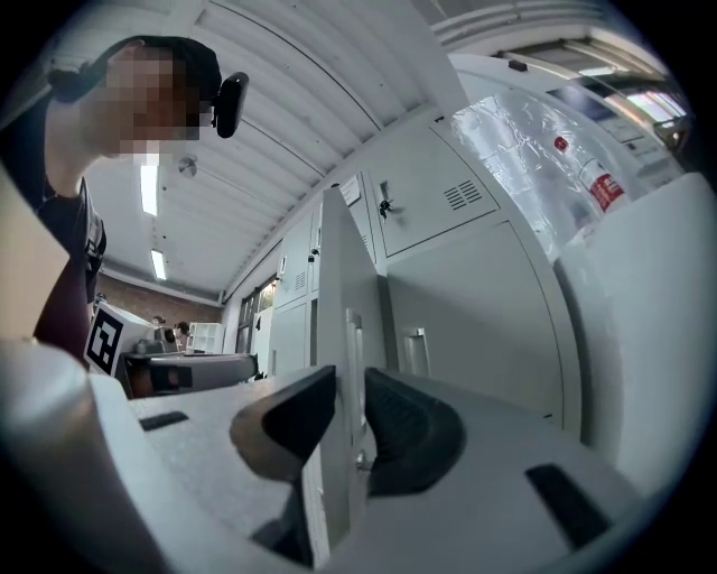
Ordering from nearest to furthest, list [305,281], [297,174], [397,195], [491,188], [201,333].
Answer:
[491,188]
[397,195]
[305,281]
[297,174]
[201,333]

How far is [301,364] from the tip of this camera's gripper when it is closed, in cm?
46.2

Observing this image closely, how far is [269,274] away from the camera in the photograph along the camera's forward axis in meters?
2.84

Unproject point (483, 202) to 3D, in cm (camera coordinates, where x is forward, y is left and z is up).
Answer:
(26.2, -26.0, 16.7)

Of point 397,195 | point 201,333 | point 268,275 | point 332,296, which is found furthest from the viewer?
point 201,333

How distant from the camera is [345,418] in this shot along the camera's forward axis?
0.10m

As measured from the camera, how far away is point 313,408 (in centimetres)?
8.3

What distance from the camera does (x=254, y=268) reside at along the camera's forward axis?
2.76 metres

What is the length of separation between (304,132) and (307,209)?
0.78 m

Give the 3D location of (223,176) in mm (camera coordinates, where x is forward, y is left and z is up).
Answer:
(1373, 1362, 1194)

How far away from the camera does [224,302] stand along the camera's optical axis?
3995 millimetres

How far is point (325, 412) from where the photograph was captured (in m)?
0.10

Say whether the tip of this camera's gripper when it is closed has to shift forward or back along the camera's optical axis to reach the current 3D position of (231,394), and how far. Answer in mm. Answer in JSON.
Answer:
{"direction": "back", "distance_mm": 51}

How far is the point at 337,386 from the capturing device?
10.9cm

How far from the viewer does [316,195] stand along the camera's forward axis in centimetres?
159.8

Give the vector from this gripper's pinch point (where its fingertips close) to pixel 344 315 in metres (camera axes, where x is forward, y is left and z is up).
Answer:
(0.017, -0.002, 0.032)

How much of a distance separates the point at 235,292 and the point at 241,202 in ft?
8.21

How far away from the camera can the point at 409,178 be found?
15.97 inches

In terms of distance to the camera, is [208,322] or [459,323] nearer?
[459,323]

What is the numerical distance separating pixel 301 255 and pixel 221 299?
463.4cm

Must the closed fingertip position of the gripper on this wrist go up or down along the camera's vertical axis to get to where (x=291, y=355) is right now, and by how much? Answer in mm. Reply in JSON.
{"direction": "down", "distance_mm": 186}

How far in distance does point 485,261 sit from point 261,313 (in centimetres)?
323.7

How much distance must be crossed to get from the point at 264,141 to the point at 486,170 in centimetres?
177.0

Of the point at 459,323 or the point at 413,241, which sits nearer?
the point at 459,323

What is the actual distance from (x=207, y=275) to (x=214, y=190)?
2476mm

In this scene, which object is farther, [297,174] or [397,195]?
[297,174]

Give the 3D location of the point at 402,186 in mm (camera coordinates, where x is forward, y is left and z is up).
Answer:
(414, -143, 277)
